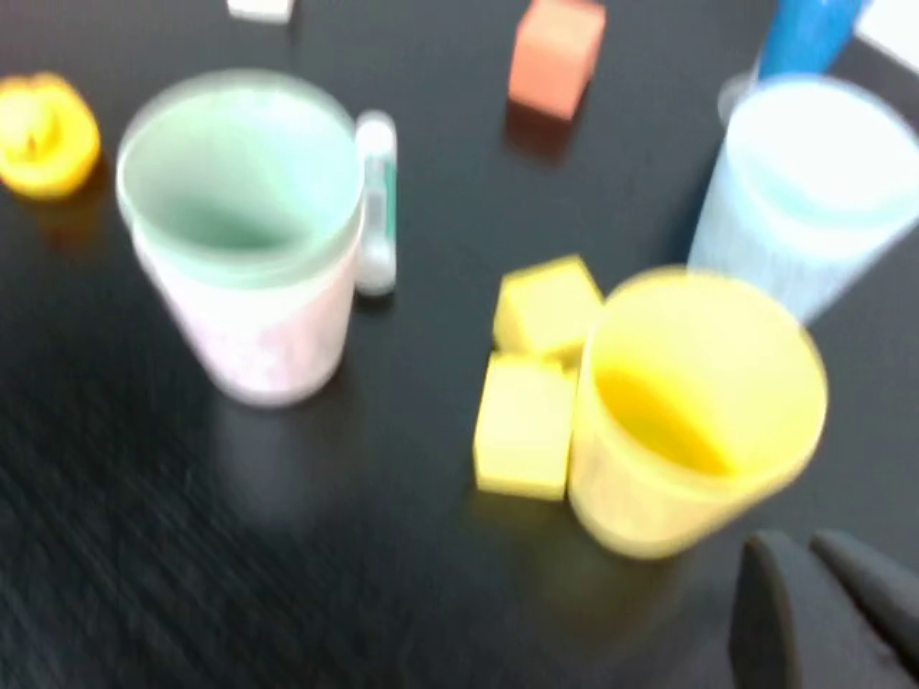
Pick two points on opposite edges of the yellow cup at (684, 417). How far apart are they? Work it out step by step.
Real size: about 7.7 cm
Edge pixels: (578, 397), (816, 442)
Size in pixels = sqrt((816 - 578)^2 + (442 - 397)^2) = 242 px
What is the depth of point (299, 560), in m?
0.339
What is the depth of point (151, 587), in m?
0.330
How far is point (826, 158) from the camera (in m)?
0.373
